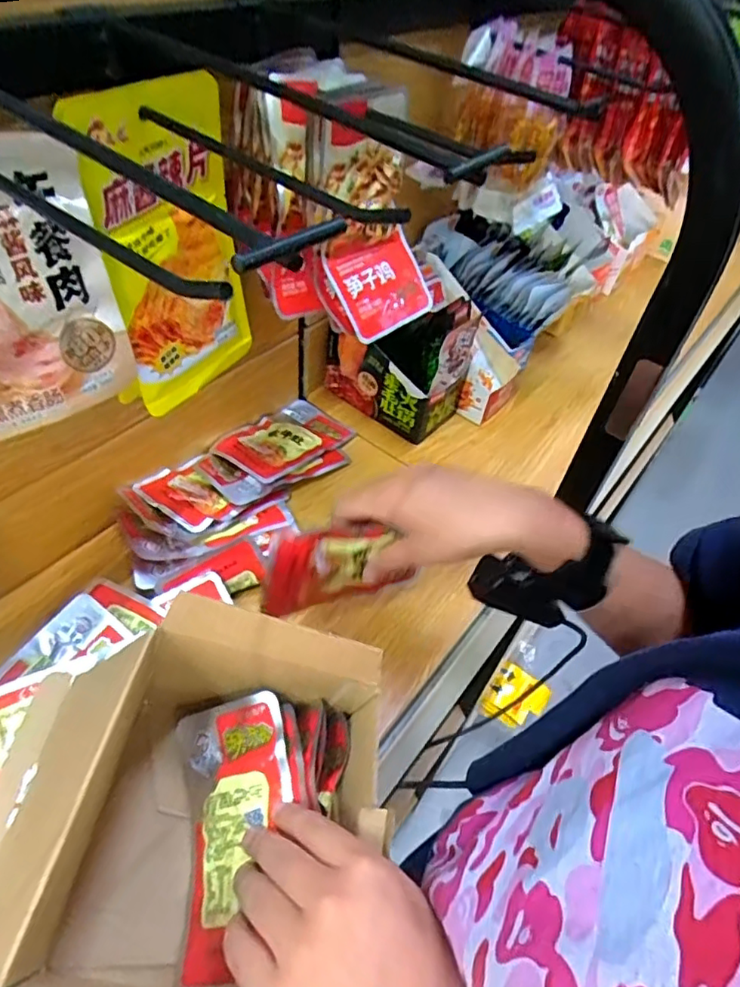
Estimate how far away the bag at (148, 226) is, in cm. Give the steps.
Edge pixels: (124, 84), (201, 389)
Physical size ~ 20.2 cm
Apparent size = sqrt((201 - 124)**2 + (389 - 84)**2) = 315 px
Focal length ~ 580 px
Depth = focal length * physical size / apparent size = 580 * 20.2 / 315 = 37.2 cm
